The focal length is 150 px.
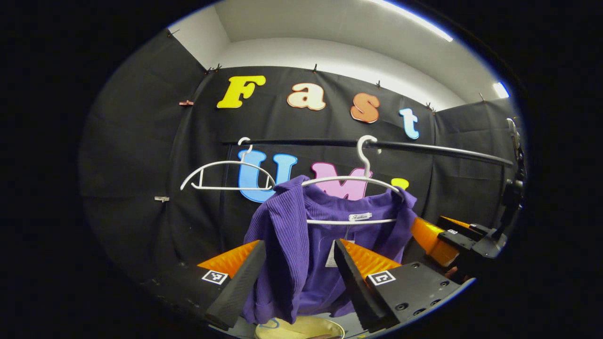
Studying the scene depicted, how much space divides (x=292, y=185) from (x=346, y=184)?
577 millimetres

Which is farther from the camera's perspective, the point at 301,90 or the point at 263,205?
the point at 301,90

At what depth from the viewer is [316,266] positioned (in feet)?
0.869

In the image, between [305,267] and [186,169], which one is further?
[186,169]

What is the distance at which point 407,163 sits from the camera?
705mm

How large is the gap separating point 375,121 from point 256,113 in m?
0.736

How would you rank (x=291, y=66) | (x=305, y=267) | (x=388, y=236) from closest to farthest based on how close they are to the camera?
(x=305, y=267) → (x=388, y=236) → (x=291, y=66)

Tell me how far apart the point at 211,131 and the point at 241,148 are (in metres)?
0.264

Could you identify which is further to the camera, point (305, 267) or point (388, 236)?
point (388, 236)

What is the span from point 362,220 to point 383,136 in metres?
0.747

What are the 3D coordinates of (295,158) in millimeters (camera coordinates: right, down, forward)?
(-31, -81, 774)

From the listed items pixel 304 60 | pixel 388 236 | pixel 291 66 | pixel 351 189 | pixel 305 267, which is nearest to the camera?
pixel 305 267

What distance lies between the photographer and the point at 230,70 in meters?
0.836

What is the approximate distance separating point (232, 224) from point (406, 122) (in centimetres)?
130.4

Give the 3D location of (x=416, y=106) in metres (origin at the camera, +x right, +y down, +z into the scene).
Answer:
(0.870, -0.568, 0.782)

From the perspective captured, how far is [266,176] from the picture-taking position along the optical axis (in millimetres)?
765

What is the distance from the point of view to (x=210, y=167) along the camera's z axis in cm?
77.5

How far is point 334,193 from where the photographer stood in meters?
0.739

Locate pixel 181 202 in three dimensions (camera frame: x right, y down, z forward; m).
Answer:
(-0.778, 0.224, 0.732)

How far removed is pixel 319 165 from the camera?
770 millimetres

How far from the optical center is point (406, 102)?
821 millimetres

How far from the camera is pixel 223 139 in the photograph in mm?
779

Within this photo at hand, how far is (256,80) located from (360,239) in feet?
3.707
